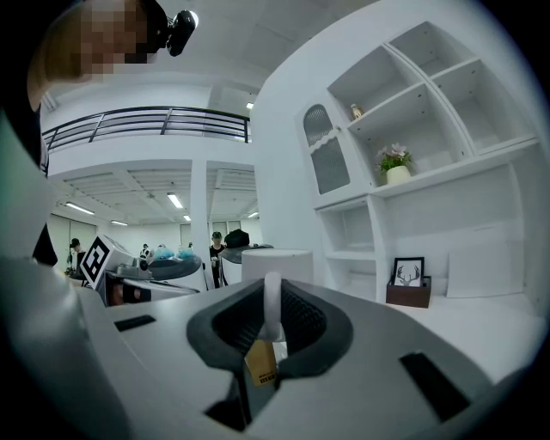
Of the spot at pixel x=205, y=225 and the spot at pixel x=176, y=258, which sits deeper in the scene?
Answer: spot at pixel x=205, y=225
At what distance from the camera does the spot at pixel x=289, y=131 appear (m)? Leave out the unit.
Answer: 1.22
depth of the spot at pixel x=196, y=180
In m, please. Leave out the unit.
Answer: 1.61
What's the spatial distance between the spot at pixel x=256, y=104 and the spot at pixel x=176, y=258 (m)? Leave out the unit.
Answer: 2.77
